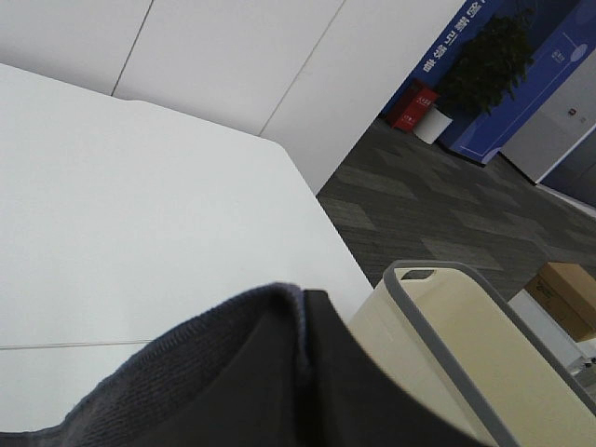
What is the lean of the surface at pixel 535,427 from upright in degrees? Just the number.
9
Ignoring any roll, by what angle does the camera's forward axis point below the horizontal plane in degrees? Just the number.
29
